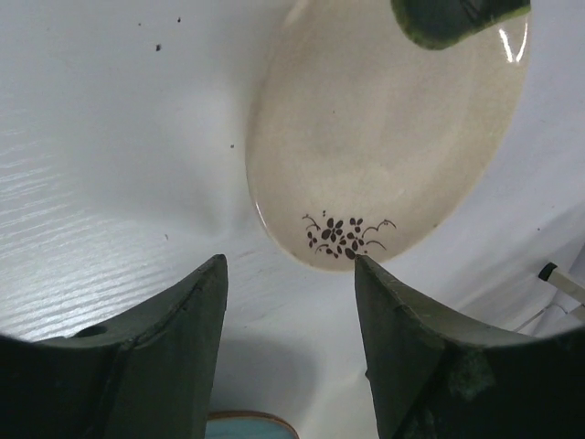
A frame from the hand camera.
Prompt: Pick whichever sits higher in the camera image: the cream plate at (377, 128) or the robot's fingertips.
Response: The cream plate at (377, 128).

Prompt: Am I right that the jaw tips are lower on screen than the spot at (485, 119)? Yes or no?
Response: Yes.

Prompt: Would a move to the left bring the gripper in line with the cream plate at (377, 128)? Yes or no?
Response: No.

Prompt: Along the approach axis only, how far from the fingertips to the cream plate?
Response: Roughly 58 millimetres.

